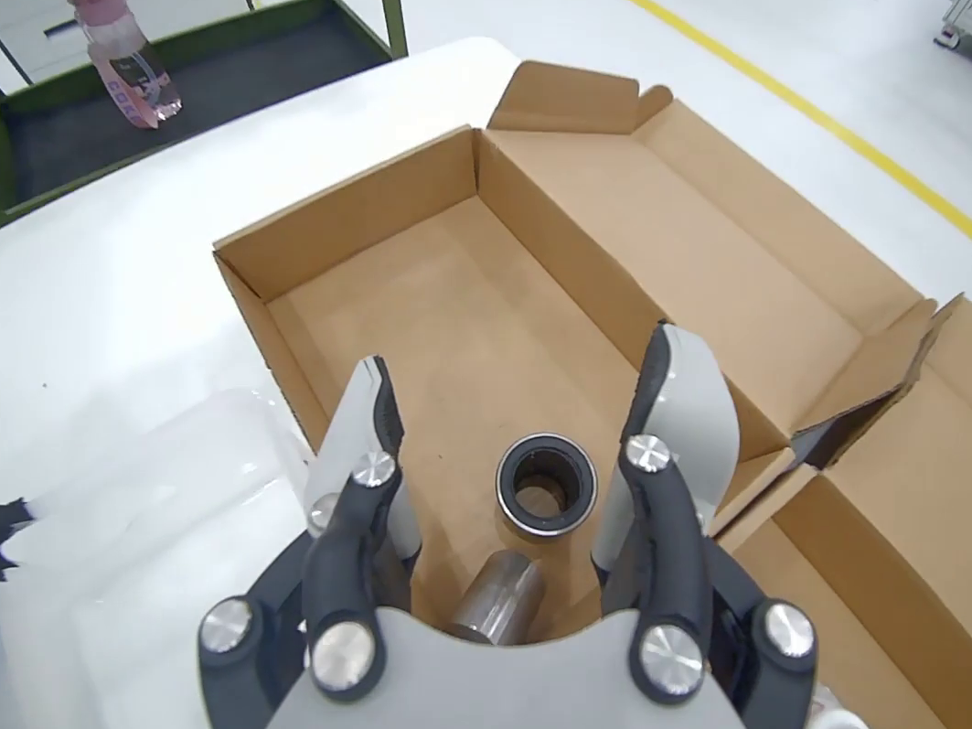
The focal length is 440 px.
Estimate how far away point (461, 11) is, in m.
1.706
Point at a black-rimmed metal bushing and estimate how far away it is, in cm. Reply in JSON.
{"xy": [543, 486], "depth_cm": 27.0}
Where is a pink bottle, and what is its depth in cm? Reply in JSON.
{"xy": [127, 65], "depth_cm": 64.1}
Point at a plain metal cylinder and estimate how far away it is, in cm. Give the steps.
Pixel: (500, 592)
Opposite edges: (469, 585), (534, 617)
Span in the image = sqrt((534 - 469)^2 + (617 - 585)^2) = 72 px
True span: about 3.8 cm
Depth = focal length * true span / span in the image = 440 * 3.8 / 72 = 23.2 cm
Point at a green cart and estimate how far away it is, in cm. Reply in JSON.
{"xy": [186, 83], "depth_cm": 76.0}
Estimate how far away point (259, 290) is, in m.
0.325
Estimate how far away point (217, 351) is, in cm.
32.5
